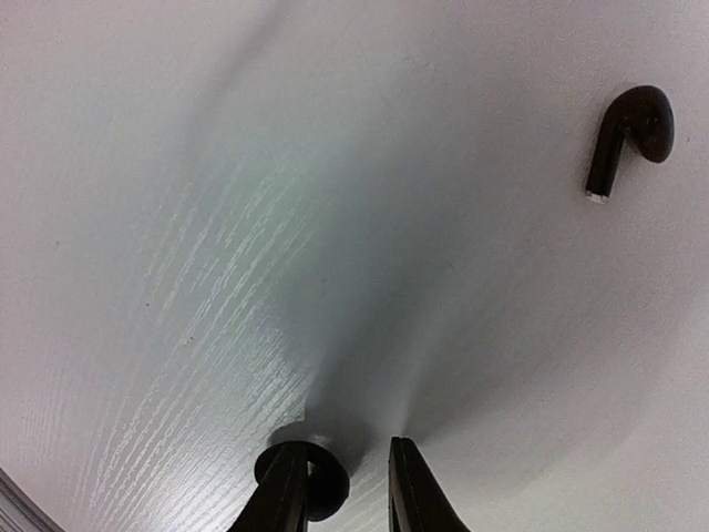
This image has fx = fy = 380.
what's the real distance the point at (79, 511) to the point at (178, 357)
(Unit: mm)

139 mm

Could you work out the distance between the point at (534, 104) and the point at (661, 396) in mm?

94 mm

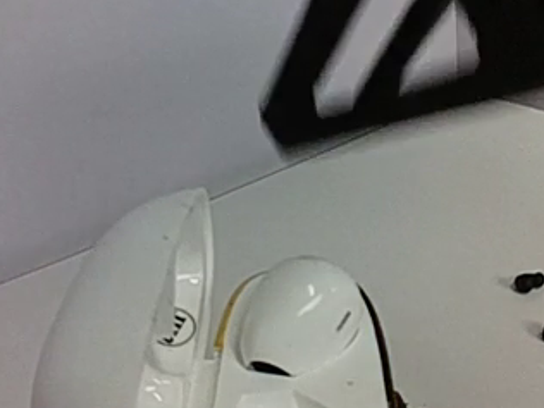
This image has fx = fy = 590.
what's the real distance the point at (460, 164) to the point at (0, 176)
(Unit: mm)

528 mm

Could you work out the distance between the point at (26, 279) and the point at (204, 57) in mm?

319 mm

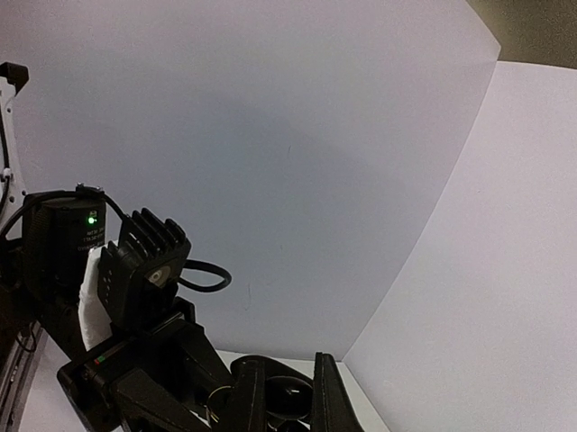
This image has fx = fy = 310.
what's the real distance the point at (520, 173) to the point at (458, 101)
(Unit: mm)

229 mm

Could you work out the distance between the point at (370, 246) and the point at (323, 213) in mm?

159 mm

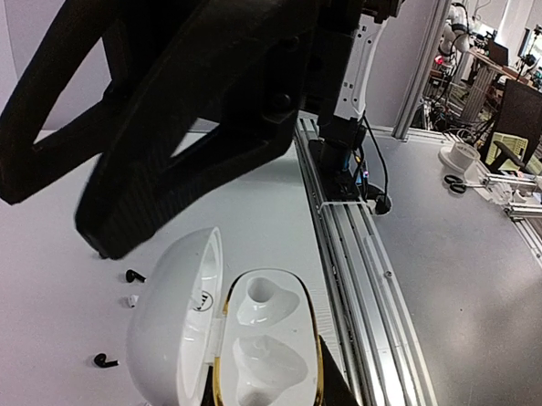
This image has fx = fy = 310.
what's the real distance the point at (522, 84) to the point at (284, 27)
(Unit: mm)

2068 mm

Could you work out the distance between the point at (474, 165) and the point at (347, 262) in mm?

521 mm

